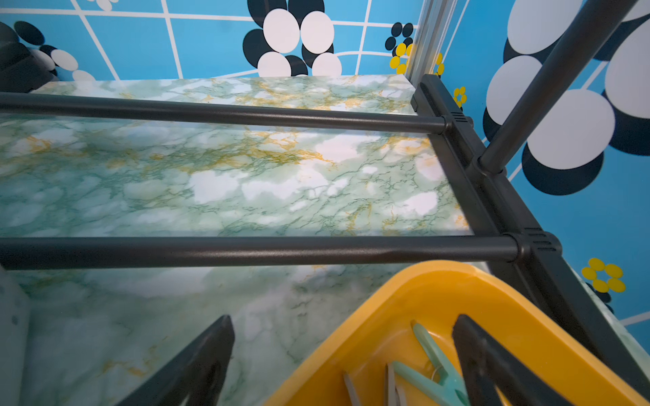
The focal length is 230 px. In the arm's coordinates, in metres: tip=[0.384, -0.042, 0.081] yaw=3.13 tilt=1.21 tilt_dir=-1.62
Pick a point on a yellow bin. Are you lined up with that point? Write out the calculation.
Yellow bin: pixel (439, 284)
Where the gripper would land if lowered straight down: (347, 334)
Error right in the picture ≈ 0.056 m
Error up in the picture ≈ 0.029 m
Picture right, in the arm's axes = (cos(yaw), sin(yaw)) = (cos(3.13), sin(3.13)) = (-1.000, 0.012)
Picture up, in the arm's axes = (-sin(yaw), cos(yaw)) = (-0.012, -1.000)
Move = error right * picture right + error up * picture up = 0.056 * (-1.000, 0.012) + 0.029 * (-0.012, -1.000) = (-0.056, -0.028) m
Target = tip + move = (0.384, -0.042) + (-0.056, -0.028) = (0.328, -0.070) m
Distance to move = sqrt((-0.056)^2 + (-0.028)^2) = 0.063 m
Lined up (within 0.02 m)? 0.063 >= 0.02, so no
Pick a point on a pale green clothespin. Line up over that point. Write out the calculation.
Pale green clothespin: pixel (436, 365)
Where the gripper would land if lowered straight down: (347, 334)
Error right in the picture ≈ 0.065 m
Error up in the picture ≈ -0.001 m
Picture right, in the arm's axes = (cos(yaw), sin(yaw)) = (cos(3.13), sin(3.13)) = (-1.000, 0.012)
Picture up, in the arm's axes = (-sin(yaw), cos(yaw)) = (-0.012, -1.000)
Move = error right * picture right + error up * picture up = 0.065 * (-1.000, 0.012) + (-0.001) * (-0.012, -1.000) = (-0.065, 0.002) m
Target = tip + move = (0.384, -0.042) + (-0.065, 0.002) = (0.319, -0.040) m
Distance to move = sqrt((-0.065)^2 + 0.002^2) = 0.065 m
Already lined up (within 0.02 m)? 0.065 >= 0.02, so no
